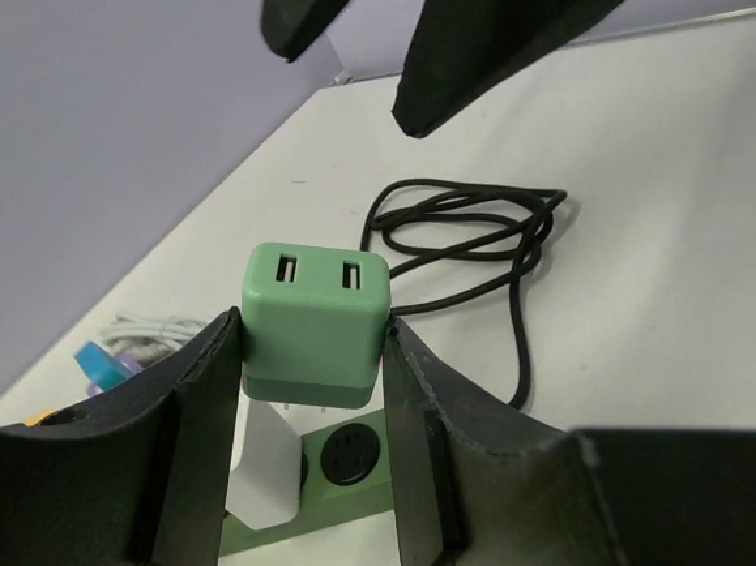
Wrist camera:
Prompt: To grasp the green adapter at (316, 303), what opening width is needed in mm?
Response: About 37 mm across.

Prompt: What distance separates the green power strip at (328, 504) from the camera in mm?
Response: The camera is 276 mm from the green power strip at (328, 504).

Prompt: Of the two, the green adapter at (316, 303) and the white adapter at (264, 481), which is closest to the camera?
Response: That's the green adapter.

